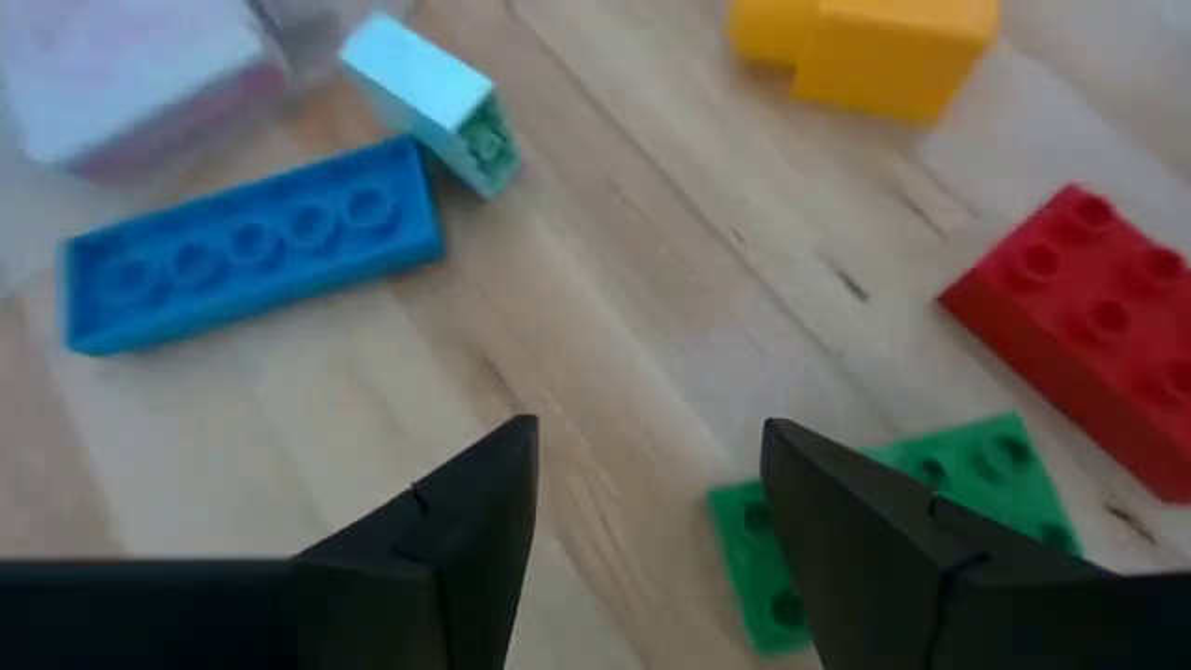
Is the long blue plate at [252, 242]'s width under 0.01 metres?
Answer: no
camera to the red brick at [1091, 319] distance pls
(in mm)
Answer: Somewhere near 122 millimetres.
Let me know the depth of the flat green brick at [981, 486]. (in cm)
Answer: I'd estimate 11.6 centimetres.
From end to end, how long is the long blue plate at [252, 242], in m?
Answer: Looks like 0.099 metres.
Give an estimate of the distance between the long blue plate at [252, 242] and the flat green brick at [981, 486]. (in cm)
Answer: It's about 17.9 centimetres.
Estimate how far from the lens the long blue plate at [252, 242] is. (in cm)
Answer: Somewhere near 15.9 centimetres.
